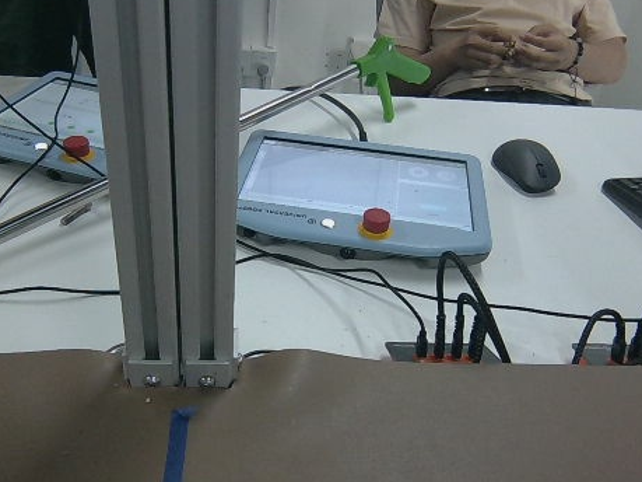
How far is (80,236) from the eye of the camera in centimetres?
69.3

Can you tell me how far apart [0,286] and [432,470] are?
1.488 feet

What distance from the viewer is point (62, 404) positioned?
1.243 ft

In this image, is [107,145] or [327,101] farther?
[327,101]

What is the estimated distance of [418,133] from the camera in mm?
970

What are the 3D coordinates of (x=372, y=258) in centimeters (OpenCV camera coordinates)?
(5.5, 1.9, 69.7)

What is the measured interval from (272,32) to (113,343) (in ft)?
5.986

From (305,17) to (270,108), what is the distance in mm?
1486

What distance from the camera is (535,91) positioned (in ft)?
4.720

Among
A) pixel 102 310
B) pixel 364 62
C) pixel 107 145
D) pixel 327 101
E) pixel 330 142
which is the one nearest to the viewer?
pixel 107 145

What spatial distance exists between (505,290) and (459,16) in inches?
41.80

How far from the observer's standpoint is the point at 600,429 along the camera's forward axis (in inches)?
16.09

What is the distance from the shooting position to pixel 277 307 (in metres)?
0.629

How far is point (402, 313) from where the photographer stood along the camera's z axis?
2.097 ft

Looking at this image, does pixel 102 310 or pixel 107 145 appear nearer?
pixel 107 145

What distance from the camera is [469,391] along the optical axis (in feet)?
1.389

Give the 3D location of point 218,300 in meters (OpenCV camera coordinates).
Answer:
(-0.057, 0.033, 0.358)

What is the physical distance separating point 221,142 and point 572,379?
29.3cm

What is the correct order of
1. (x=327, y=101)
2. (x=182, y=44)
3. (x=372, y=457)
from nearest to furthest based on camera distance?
(x=182, y=44), (x=372, y=457), (x=327, y=101)

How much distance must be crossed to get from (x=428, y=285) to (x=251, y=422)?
33.9cm

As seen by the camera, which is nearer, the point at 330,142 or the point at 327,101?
the point at 330,142

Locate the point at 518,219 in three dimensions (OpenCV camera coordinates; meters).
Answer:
(0.240, -0.026, 0.803)

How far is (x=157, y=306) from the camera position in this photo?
0.355 m
